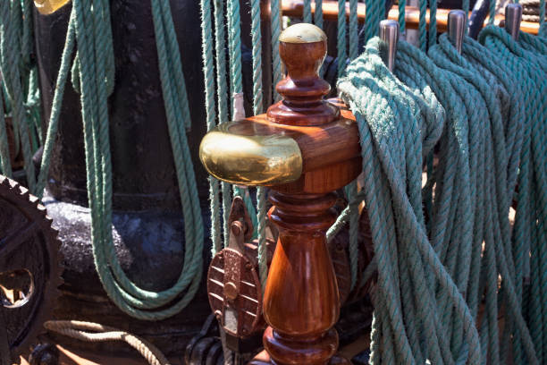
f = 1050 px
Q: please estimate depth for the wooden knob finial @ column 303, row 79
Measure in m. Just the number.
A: 1.72
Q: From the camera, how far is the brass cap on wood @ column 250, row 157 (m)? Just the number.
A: 1.59
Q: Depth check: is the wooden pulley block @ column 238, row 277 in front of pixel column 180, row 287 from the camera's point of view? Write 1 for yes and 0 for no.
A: 1
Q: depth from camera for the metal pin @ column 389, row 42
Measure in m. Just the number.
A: 1.93
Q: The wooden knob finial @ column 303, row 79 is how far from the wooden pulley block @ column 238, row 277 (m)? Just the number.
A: 0.50
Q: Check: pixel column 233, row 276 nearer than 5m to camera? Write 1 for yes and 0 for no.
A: 1
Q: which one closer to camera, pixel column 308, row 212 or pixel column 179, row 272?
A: pixel column 308, row 212
